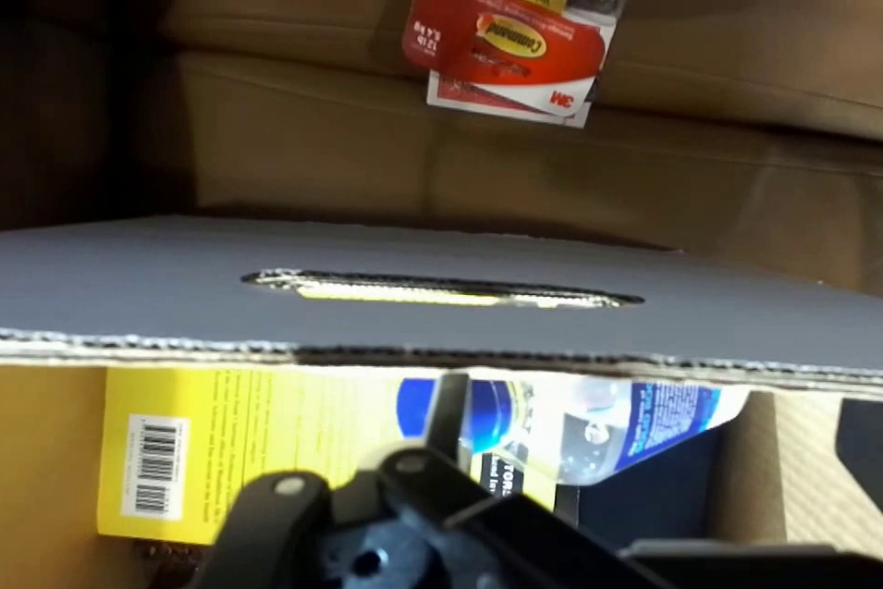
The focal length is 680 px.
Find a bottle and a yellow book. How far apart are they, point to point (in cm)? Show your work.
Bottle: pixel (570, 426), depth ≈ 22.2 cm
Yellow book: pixel (209, 428), depth ≈ 31.0 cm
Difference across the image ≈ 16.1 cm
Depth difference = 31.0 - 22.2 = 8.8 cm
Straight-line distance = √(difference across the image² + depth difference²) = √(16.1² + 8.8²) = 18.3 cm
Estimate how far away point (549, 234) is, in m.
0.40
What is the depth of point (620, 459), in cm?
23.1
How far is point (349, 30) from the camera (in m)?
0.36
